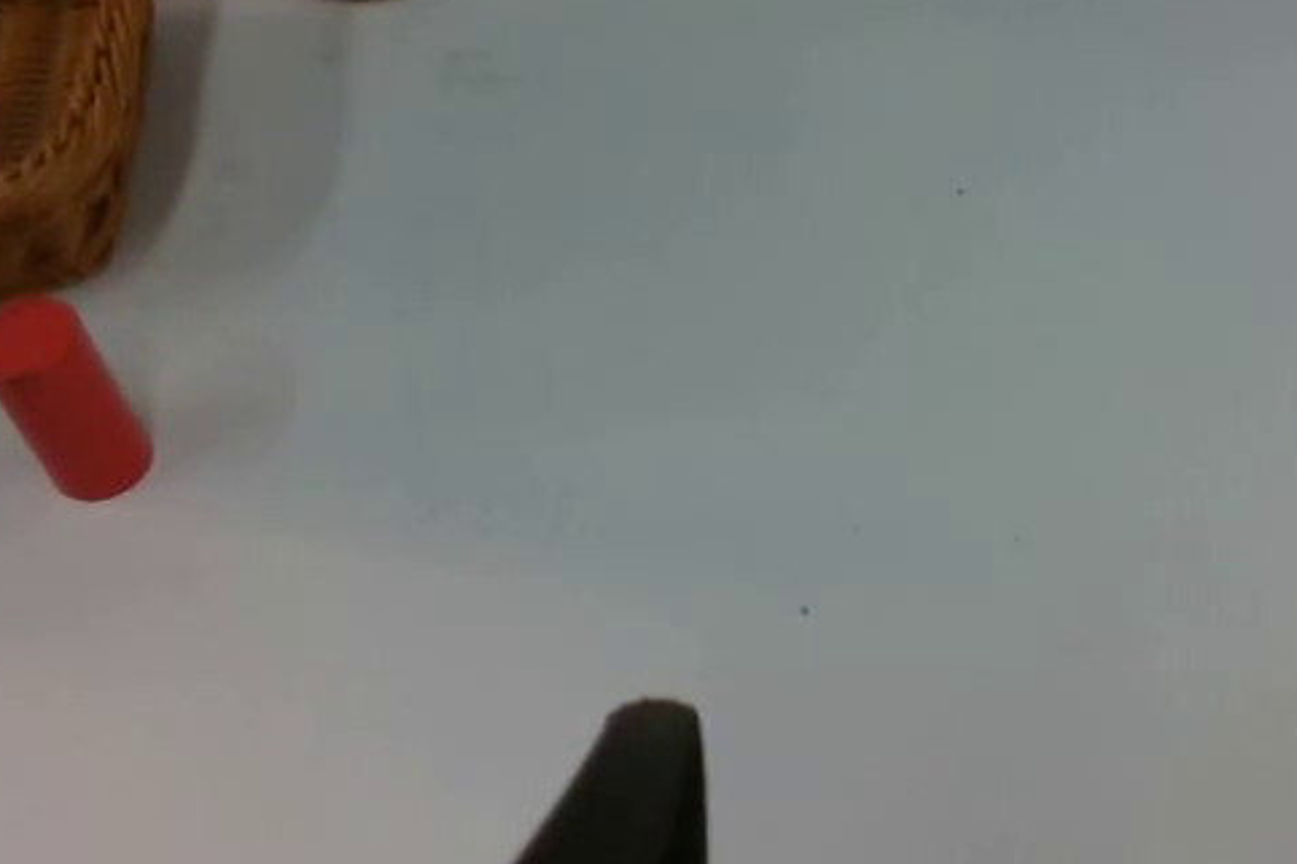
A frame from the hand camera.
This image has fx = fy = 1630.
(1) Give me a length estimate for the red cylinder. Roughly is fine.
Solution: Approx. 62 mm.
